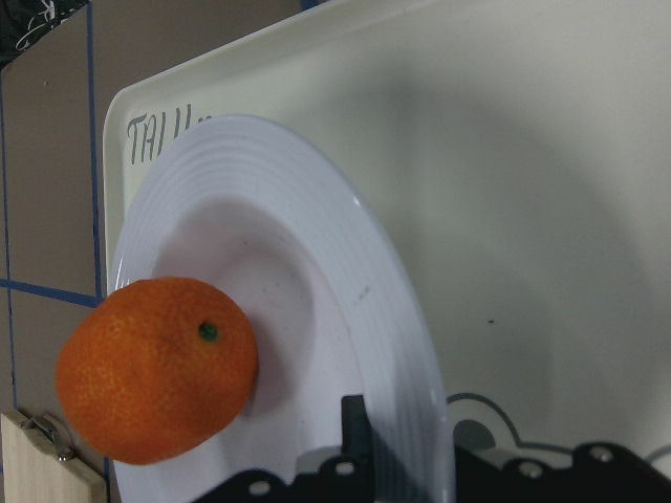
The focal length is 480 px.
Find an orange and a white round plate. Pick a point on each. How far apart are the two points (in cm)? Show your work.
Orange: pixel (157, 369), depth ≈ 16.3 cm
White round plate: pixel (241, 209), depth ≈ 16.6 cm
Offset across the image ≈ 6.1 cm
Depth offset = 16.6 - 16.3 = 0.3 cm
Total distance = √(offset across the image² + depth offset²) = √(6.1² + 0.3²) = 6.1 cm
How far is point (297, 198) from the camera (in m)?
0.140
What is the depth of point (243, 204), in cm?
16.2
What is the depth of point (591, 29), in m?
0.150
